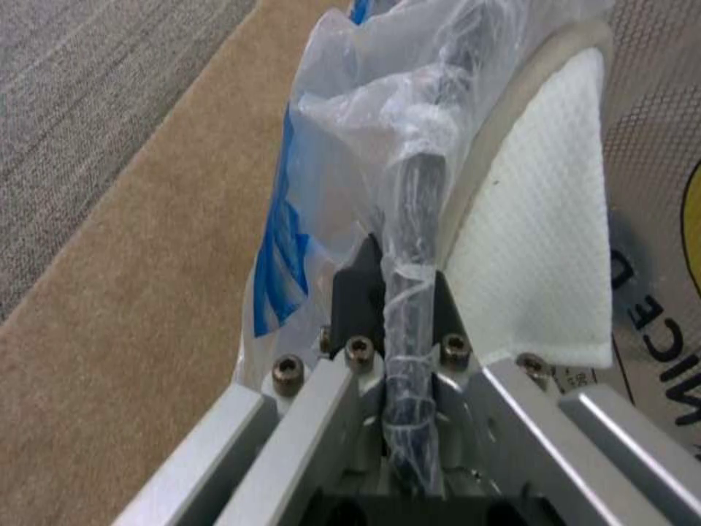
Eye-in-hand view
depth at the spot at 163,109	18.5 in
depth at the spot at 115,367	13.2 in
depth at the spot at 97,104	17.8 in
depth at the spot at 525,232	5.5 in
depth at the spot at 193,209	16.5 in
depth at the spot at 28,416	12.1 in
